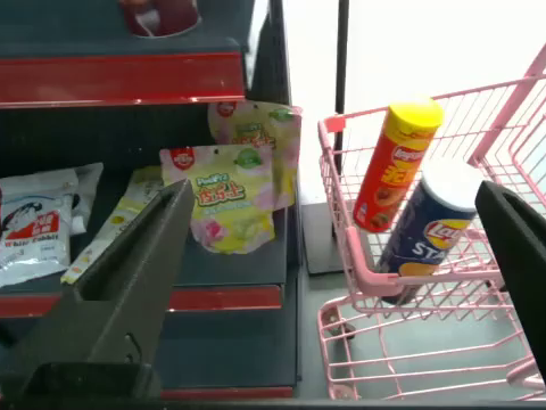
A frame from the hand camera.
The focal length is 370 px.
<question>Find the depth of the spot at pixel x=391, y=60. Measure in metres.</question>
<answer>Around 2.178 metres</answer>
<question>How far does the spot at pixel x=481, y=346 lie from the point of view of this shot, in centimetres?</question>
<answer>Around 102.9 centimetres</answer>
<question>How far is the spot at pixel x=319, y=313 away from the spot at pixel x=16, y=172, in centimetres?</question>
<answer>Around 80.8 centimetres</answer>
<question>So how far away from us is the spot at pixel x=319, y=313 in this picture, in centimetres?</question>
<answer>Around 104.7 centimetres</answer>
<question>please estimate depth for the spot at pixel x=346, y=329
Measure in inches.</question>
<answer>Around 43.1 inches</answer>
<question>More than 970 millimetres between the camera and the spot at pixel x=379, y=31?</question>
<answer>Yes</answer>
